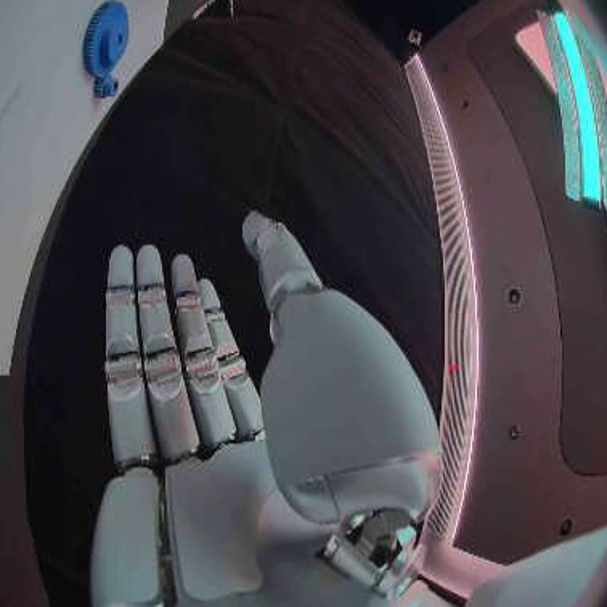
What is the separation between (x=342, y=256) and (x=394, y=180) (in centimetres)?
70.8

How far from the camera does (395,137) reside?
135.0 centimetres

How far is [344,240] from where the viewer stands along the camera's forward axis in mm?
859

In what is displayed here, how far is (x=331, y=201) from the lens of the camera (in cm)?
84.4

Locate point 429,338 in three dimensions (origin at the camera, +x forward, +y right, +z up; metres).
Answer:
(1.238, 0.791, -0.164)

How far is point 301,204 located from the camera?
0.752 metres

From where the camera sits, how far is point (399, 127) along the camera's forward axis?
143.3cm

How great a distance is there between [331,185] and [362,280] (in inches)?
13.32

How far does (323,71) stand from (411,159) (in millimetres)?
872

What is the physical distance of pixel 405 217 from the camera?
1221 millimetres

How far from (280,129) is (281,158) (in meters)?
0.113

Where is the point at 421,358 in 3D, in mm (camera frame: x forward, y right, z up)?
(1152, 688, -248)

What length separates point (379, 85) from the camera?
1380mm

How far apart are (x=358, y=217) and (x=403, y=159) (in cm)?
82.2

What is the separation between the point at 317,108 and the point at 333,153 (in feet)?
0.668

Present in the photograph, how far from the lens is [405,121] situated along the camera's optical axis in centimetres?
156.5

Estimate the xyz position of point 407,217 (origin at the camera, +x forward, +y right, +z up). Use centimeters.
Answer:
(123.3, 64.3, 42.1)

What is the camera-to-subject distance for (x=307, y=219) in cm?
76.2
